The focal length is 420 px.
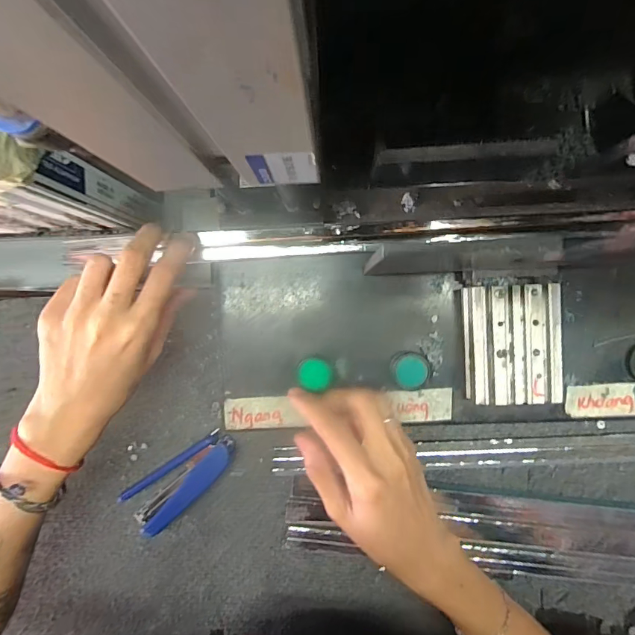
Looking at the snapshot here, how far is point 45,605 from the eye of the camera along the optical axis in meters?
0.397

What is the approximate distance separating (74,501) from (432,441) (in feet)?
1.117

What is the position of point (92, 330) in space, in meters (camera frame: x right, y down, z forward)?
(-0.136, 0.008, 0.252)

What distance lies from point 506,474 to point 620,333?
0.168m

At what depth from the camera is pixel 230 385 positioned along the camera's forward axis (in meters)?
0.314

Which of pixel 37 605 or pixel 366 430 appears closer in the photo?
pixel 366 430

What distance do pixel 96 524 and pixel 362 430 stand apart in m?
0.300

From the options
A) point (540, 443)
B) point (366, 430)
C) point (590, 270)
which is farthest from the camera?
point (540, 443)

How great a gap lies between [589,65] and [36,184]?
352mm

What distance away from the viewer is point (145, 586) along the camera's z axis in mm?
398

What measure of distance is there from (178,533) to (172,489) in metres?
0.054

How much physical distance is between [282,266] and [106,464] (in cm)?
25.8

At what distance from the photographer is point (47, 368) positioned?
0.851 ft

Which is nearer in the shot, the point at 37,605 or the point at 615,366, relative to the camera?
the point at 615,366

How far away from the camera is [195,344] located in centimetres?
39.1

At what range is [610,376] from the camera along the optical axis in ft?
0.990

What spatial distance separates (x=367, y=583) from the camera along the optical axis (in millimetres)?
393

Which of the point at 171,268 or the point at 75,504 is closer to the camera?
the point at 171,268

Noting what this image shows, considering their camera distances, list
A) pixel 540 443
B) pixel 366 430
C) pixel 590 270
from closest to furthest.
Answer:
pixel 366 430, pixel 590 270, pixel 540 443

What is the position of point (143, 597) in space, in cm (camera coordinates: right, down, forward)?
(-16.5, 26.5, 39.8)

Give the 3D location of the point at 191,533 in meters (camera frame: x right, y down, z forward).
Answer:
(-0.119, 0.203, 0.396)

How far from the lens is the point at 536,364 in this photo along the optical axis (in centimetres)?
27.9

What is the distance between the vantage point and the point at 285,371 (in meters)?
0.315
